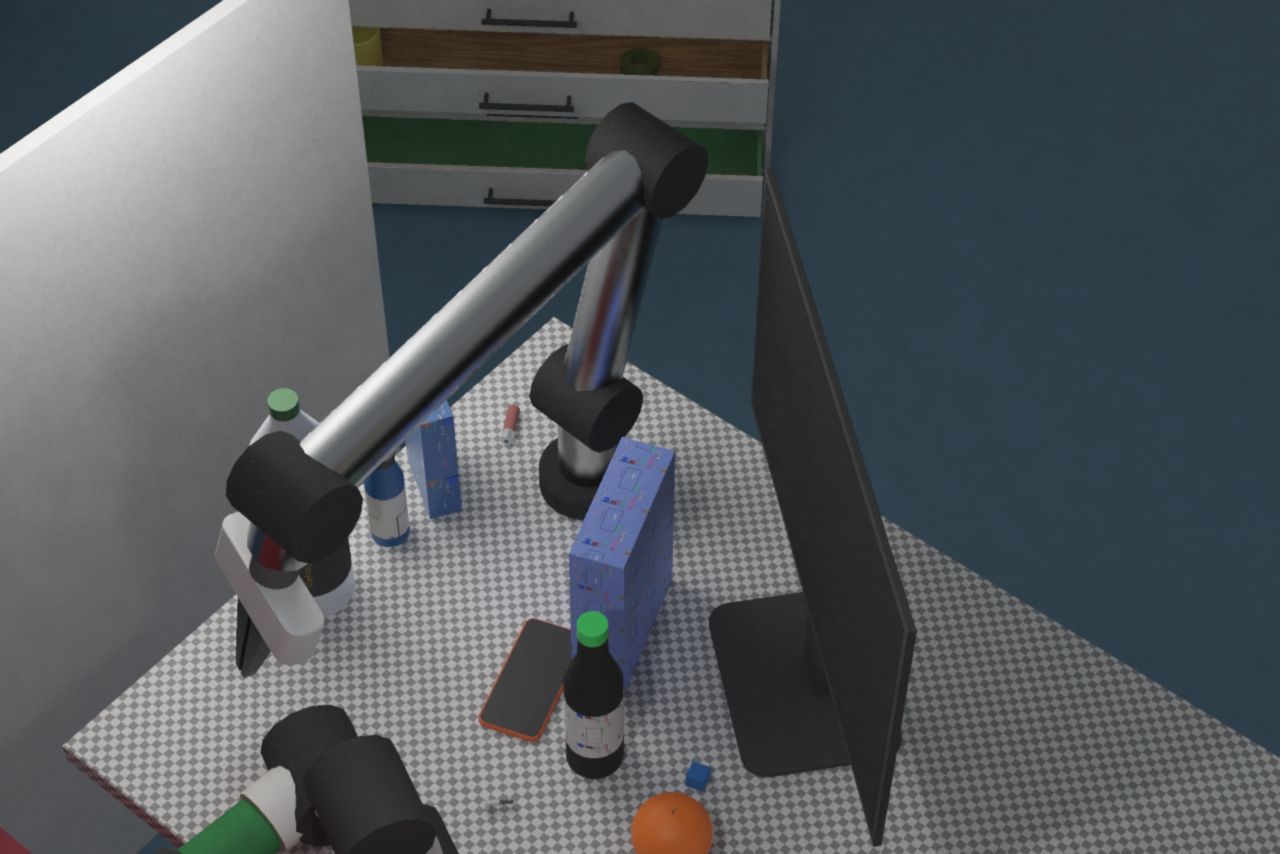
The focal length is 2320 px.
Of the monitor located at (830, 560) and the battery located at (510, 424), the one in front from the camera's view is the monitor.
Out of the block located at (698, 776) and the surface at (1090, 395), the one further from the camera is the surface at (1090, 395).
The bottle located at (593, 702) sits 2.27m from the camera.
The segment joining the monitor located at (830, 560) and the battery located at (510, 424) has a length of 0.59m.
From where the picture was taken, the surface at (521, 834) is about 2.33m away.
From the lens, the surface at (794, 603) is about 2.51m away.
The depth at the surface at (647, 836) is 2.26m.
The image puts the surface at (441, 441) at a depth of 2.50m.
